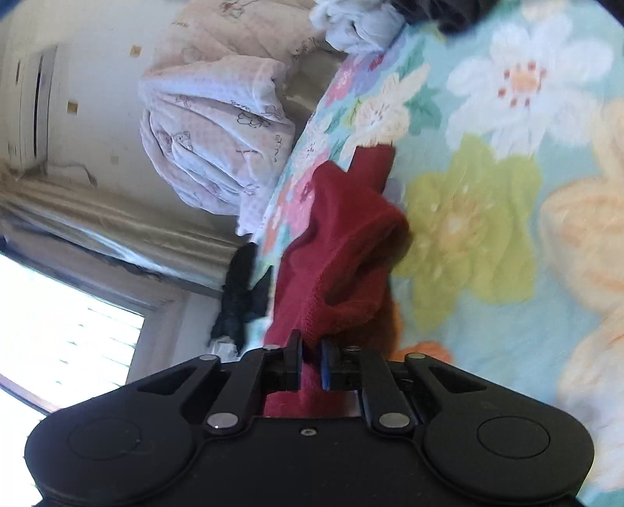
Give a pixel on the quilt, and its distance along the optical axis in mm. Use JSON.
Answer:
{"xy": [488, 234], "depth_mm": 134}

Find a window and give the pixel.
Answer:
(59, 320)

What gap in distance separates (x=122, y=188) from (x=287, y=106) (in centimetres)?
120.4

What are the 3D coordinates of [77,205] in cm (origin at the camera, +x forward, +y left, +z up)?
(117.7, 124.6, 35.8)

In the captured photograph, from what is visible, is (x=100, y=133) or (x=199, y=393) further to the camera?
(x=100, y=133)

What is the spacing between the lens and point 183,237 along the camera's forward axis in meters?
1.369

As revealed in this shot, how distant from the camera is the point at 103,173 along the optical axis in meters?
1.335

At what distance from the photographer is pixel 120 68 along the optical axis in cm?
93.8

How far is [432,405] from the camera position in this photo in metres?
0.063

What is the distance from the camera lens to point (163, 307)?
4.454 ft

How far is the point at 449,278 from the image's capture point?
0.505 ft

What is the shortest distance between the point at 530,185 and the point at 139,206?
1.707 meters

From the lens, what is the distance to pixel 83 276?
3.960ft

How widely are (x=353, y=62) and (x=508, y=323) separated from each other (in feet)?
1.948

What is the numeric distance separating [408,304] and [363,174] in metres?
0.137

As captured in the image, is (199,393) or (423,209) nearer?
(199,393)

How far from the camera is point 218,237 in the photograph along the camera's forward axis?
1.484 meters

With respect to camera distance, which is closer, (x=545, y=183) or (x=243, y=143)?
(x=545, y=183)

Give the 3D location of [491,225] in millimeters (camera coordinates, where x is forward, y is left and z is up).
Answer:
(133, -99, 25)
